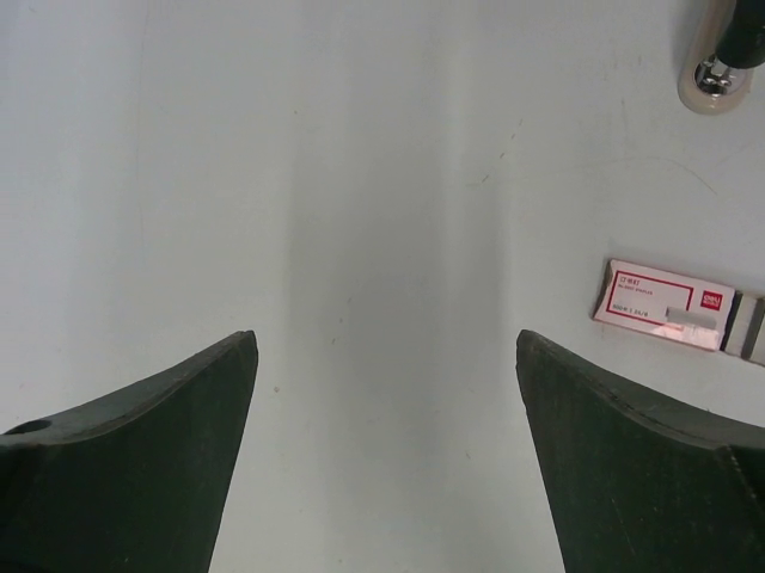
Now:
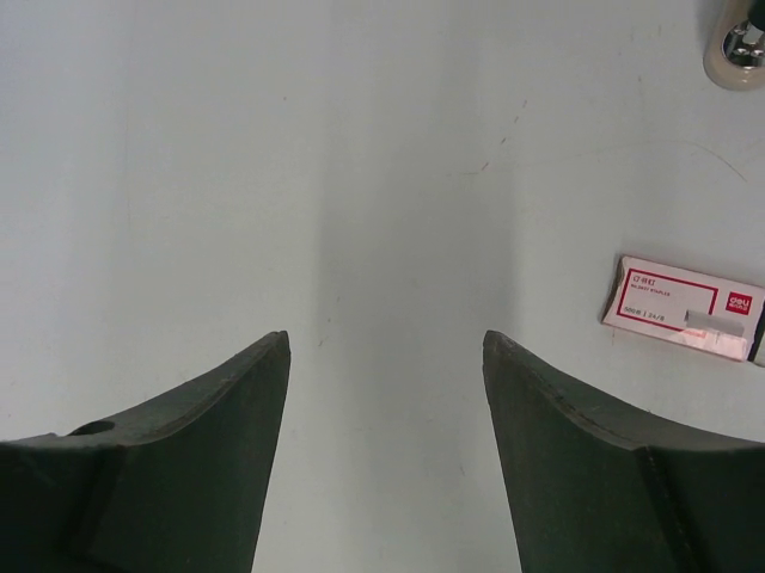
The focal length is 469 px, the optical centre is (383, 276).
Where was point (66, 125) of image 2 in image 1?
[76, 135]
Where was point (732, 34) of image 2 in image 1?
[701, 65]
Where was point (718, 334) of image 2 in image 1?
[694, 328]
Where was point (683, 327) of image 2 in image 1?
[664, 322]
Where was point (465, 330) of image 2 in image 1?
[470, 327]
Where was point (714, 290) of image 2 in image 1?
[690, 289]
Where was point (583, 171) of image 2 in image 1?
[575, 183]
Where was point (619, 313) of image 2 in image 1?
[608, 310]
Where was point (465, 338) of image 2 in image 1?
[470, 334]
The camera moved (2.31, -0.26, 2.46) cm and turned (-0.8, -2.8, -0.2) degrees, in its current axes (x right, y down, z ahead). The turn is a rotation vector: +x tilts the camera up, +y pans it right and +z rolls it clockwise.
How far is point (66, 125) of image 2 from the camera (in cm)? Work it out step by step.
Same point in image 1: (76, 135)
Lens distortion: small
Corrected for the turn = (76, 135) rotated by (0.8, 2.8, 0.2) degrees = (107, 131)
Parallax in x = 107 - 66 = 41 px
Pixels from centre = 107 - 383 = -276 px
Depth = (focal length · move right - pixels from centre · move ahead) / parallax = (469 · 2.31 - (-276) · 2.46) / 41 = (1083.39 - (-678.96)) / 41 = 1762.35 / 41 = 43.0 cm
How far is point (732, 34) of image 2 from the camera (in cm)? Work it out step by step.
Same point in image 1: (701, 65)
Lens distortion: small
Corrected for the turn = (701, 65) rotated by (0.8, 2.8, 0.2) degrees = (739, 51)
Parallax in y = 51 - 34 = 17 px
Pixels from centre = 51 - 276 = -225 px
Depth = (focal length · move down - pixels from centre · move ahead) / parallax = (469 · (-0.26) - (-225) · 2.46) / 17 = (-121.94 - (-553.5)) / 17 = 431.56 / 17 = 25.4 cm
